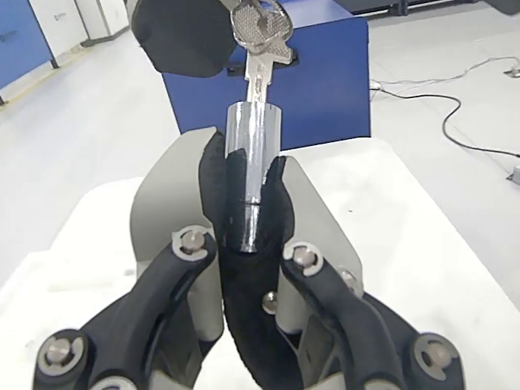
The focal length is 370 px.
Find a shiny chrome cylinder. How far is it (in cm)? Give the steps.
Location: (252, 146)
Opposite edges: (249, 252), (254, 102)
Apparent span = √((254 − 249)² + (252 − 102)²) = 150 px
Real span ≈ 4.8 cm
Distance = focal length × real span / apparent span = 370 × 4.8 / 150 = 11.8 cm
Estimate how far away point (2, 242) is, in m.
1.738
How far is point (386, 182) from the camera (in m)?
0.572
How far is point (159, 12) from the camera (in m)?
0.149
